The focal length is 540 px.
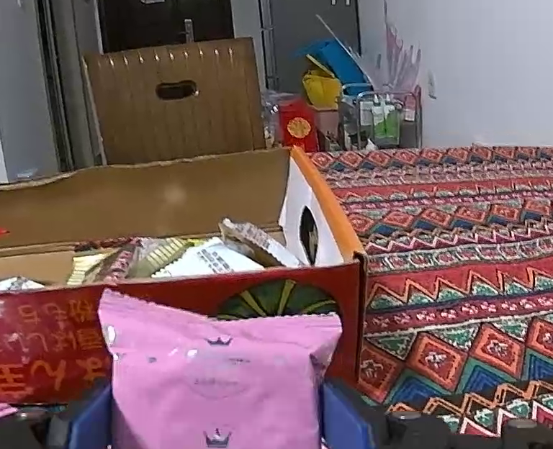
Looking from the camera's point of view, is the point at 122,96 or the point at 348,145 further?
the point at 348,145

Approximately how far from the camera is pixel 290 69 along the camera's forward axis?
2.996 metres

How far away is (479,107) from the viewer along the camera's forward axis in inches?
58.09

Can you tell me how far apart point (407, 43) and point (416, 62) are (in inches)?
5.50

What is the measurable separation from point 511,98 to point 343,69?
4.775ft

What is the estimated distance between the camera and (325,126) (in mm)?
2116

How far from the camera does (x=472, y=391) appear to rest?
0.774 ft

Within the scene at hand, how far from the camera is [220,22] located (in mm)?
4594

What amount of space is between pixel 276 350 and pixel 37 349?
0.139 m

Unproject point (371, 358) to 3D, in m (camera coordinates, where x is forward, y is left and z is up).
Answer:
(0.269, -0.050, -0.069)

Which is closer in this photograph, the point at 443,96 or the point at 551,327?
the point at 551,327

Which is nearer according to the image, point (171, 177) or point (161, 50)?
point (171, 177)

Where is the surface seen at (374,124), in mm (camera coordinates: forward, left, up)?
(1951, -368, 371)

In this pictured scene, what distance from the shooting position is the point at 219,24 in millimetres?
4599

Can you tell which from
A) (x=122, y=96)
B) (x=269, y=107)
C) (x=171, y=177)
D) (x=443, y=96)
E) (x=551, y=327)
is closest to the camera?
(x=551, y=327)

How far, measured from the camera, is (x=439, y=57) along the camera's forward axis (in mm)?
1752

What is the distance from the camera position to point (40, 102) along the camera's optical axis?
3.158 m

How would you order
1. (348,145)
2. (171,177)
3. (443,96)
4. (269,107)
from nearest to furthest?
(171,177) → (443,96) → (269,107) → (348,145)

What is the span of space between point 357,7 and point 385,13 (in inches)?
23.53

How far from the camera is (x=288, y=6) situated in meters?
2.885

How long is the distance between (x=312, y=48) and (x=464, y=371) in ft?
8.729

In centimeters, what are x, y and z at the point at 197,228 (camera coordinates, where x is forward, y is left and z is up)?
(43.9, 6.5, -0.3)

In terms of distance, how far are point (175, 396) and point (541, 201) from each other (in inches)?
18.90
